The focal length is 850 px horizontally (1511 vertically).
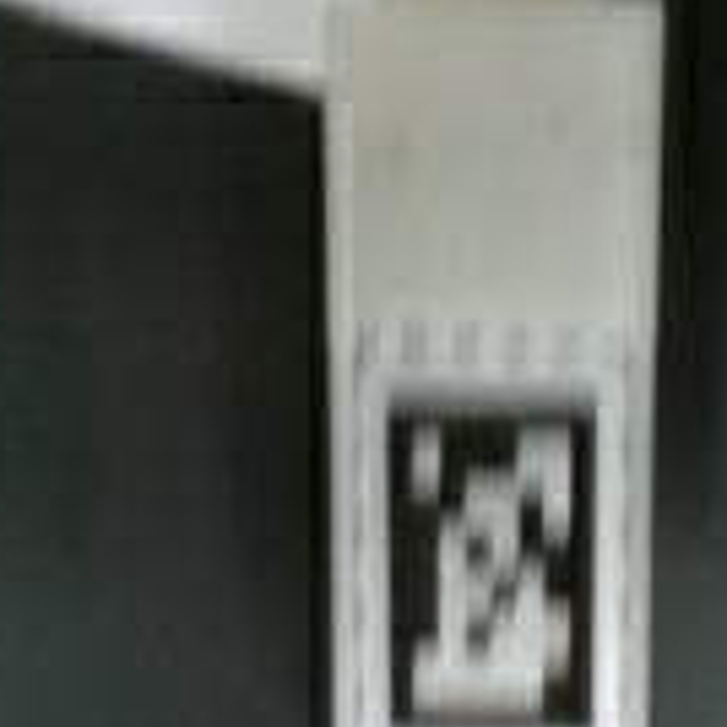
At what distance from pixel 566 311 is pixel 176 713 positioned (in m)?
0.063

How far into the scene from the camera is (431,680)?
8.4cm

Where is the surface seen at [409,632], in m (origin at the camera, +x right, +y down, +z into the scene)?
(0.005, 0.015, 0.084)

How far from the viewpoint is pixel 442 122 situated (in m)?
0.079

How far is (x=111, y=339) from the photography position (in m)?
0.112

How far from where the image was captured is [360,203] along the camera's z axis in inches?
3.16

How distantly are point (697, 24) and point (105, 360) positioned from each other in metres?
0.077

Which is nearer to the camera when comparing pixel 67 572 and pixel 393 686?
pixel 393 686

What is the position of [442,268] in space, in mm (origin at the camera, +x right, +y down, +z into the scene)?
(7, -5, 80)

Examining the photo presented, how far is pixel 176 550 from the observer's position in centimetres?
11.3

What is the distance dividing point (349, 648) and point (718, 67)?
0.059 metres

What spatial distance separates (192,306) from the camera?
0.361 feet

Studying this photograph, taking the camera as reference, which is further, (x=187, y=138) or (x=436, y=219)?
(x=187, y=138)

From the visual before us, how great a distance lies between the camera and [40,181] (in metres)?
0.111

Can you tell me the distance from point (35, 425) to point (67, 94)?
2.4 centimetres

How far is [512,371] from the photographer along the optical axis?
0.080 m

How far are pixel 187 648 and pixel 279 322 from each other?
0.027 m

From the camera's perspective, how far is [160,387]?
111 mm

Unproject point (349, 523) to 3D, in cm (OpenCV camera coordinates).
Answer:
(-0.1, 0.9, 8.4)

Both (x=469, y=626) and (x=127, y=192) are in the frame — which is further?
(x=127, y=192)
